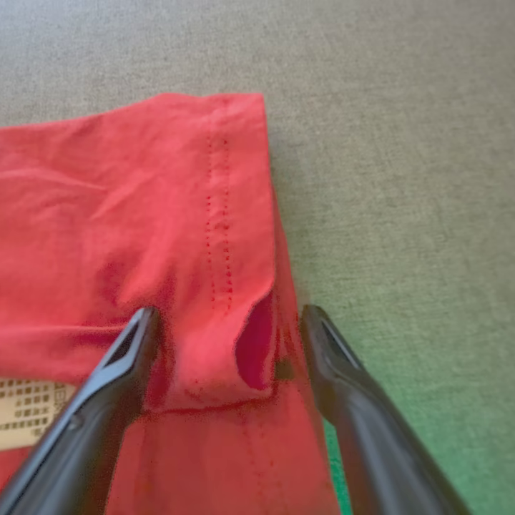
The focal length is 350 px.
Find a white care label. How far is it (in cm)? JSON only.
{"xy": [18, 414], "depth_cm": 10.1}
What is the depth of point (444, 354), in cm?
10.0
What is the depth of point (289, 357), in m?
0.101
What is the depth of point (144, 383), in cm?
8.4
